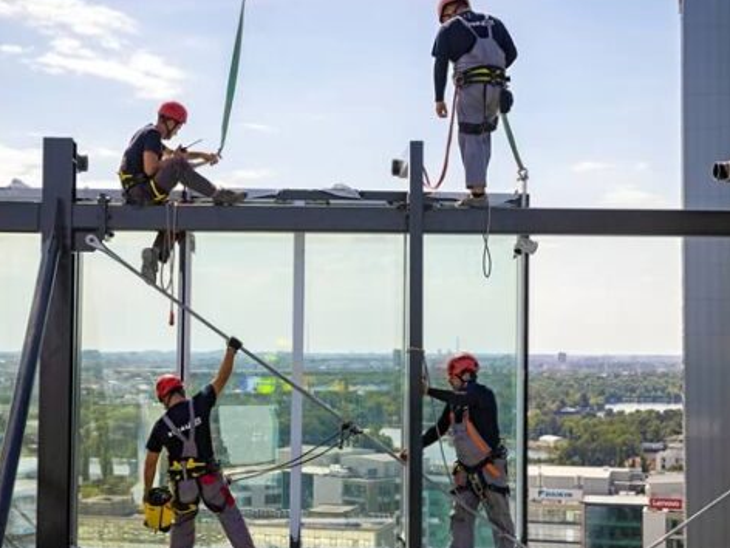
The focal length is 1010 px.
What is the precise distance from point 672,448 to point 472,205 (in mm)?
60199

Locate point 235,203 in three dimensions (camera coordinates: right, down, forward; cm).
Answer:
(-93, -51, 726)

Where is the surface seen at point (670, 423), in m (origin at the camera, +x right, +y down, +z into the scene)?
(20.66, 10.10, 68.89)

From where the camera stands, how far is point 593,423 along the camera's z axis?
6521 cm

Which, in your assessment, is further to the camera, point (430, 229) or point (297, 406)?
point (297, 406)

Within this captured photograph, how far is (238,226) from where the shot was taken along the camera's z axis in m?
7.04

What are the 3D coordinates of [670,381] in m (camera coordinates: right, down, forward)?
(20.41, 7.19, 68.08)

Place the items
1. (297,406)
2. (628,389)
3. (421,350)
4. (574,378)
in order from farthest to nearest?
(628,389)
(574,378)
(297,406)
(421,350)

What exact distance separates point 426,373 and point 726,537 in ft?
161

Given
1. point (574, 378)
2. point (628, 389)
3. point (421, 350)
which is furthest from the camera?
point (628, 389)

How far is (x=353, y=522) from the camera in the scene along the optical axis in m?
8.61

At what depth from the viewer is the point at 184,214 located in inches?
279

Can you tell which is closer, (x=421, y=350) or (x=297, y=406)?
(x=421, y=350)

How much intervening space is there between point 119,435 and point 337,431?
1.95m

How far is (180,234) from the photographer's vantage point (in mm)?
8022

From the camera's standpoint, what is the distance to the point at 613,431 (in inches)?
2601

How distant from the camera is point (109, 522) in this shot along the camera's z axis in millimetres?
8572

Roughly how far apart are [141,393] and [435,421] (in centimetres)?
260

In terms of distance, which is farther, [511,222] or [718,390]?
[718,390]

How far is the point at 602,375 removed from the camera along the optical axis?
63.9m

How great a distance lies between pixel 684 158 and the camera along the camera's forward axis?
57.1m

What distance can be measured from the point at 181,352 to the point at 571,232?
3.49m

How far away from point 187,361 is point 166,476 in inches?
39.7
